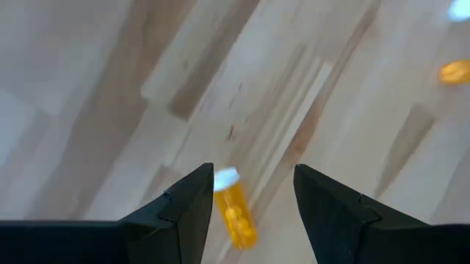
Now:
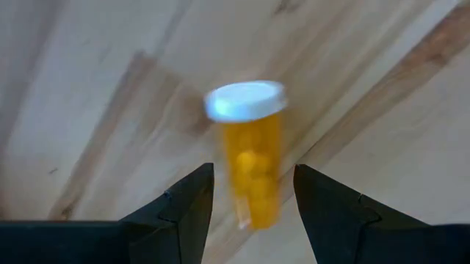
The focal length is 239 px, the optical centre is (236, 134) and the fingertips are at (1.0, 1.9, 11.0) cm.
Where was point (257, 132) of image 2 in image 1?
[233, 193]
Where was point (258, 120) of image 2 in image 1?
[231, 186]
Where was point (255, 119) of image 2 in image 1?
[230, 186]
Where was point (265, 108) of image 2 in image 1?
[233, 178]
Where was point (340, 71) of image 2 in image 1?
[260, 160]
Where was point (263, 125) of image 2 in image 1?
[234, 188]
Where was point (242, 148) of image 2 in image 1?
[227, 204]
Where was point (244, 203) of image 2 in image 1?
[233, 236]
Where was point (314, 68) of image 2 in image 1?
[248, 160]
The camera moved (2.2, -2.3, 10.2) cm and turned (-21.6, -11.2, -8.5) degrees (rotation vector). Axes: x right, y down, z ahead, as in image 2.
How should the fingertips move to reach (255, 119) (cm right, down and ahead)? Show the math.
In image 1: (230, 186)
Lens distortion: small, but there's too little parallax to triangulate reliably
Depth by eye ~ 9.5 cm
Right of the camera = (x - centre x) * depth / focal length = (255 - 236) * 9.5 / 239 = 0.8 cm
Down from the camera = (y - centre y) * depth / focal length = (119 - 134) * 9.5 / 239 = -0.6 cm
Offset = (right, down, depth) - fingertips = (0.8, -0.6, 9.5) - (1.0, 1.9, 11.0) = (-0.2, -2.5, -1.5) cm
Between the fingers? no
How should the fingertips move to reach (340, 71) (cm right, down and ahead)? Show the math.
In image 1: (260, 160)
Lens distortion: small
Corrected for the turn = (260, 160) rotated by (21.6, 11.2, 8.5) degrees = (313, 75)
Disparity in x = 313 - 340 = -27 px
Pixels from centre = 313 - 236 = 77 px
Depth = (focal length * move right - pixels from centre * move ahead) / disparity = (239 * 2.2 - 77 * 10.2) / (-27) = (525.8 - 785.4) / (-27) = -259.6 / (-27) = 9.6 cm
Right of the camera = (x - centre x) * depth / focal length = (340 - 236) * 9.6 / 239 = 4.2 cm
Down from the camera = (y - centre y) * depth / focal length = (71 - 134) * 9.6 / 239 = -2.5 cm
Offset = (right, down, depth) - fingertips = (4.2, -2.5, 9.6) - (1.0, 1.9, 11.0) = (3.2, -4.4, -1.4) cm
Between the fingers? no
